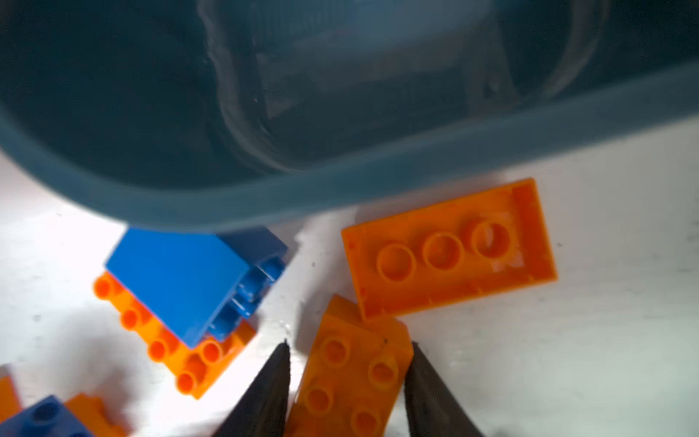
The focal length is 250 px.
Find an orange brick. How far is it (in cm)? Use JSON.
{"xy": [467, 248], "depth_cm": 8.2}
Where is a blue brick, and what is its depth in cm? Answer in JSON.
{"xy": [197, 283], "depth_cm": 7.3}
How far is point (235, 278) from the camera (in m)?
0.072
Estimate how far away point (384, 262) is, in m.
0.087
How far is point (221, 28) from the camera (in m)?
0.097
